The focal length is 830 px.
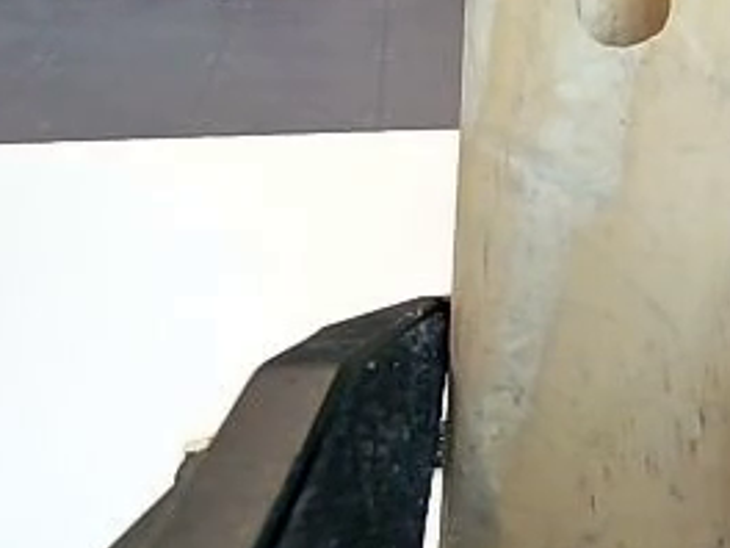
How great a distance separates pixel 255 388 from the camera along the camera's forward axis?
76mm

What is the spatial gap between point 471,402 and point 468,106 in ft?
0.112

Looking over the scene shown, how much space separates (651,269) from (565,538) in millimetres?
30

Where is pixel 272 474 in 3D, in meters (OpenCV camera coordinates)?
(-0.006, 0.015, 0.067)

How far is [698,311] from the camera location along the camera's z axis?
0.277 ft

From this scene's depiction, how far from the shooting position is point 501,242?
0.092 metres

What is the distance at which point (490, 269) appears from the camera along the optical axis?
92 mm

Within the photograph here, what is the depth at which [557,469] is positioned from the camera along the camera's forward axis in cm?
8.7

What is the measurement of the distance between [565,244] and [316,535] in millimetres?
41

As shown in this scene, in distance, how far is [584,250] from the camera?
89mm

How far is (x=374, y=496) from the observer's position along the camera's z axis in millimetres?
75

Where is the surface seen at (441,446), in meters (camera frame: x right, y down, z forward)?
(0.008, 0.019, 0.095)

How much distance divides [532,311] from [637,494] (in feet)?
0.073

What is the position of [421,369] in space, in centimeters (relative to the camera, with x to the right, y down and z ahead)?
(0.6, 1.0, 8.7)

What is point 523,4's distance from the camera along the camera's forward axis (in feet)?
0.314

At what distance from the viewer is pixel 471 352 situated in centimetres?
9.2
